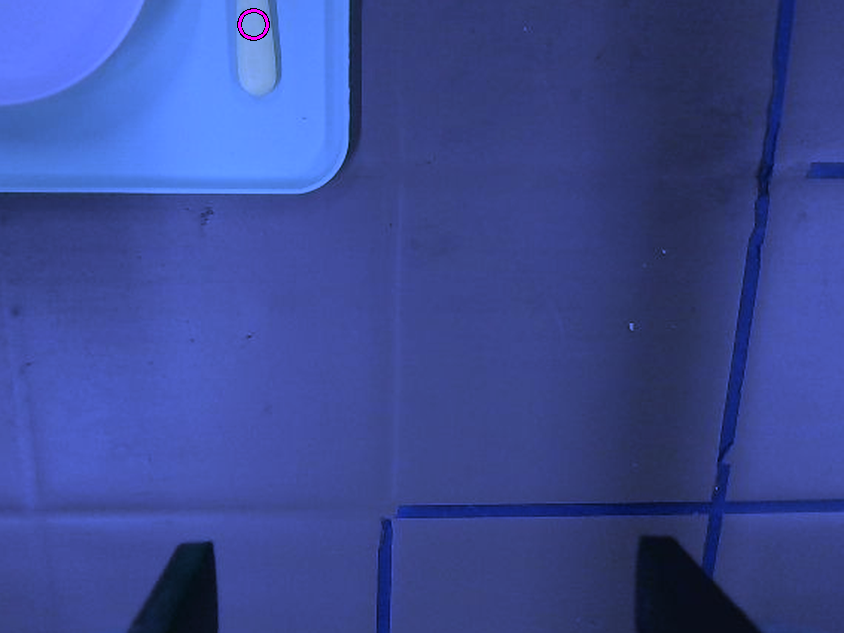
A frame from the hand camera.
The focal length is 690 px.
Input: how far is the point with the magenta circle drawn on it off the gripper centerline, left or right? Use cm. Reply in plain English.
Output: 8.1cm to the left to line up with the point with the magenta circle drawn on it.
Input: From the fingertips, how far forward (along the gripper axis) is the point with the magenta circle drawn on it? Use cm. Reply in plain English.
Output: About 26.0cm along the axis.
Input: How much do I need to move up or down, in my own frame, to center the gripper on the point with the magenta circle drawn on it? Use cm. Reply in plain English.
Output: Jog 20.0cm up.
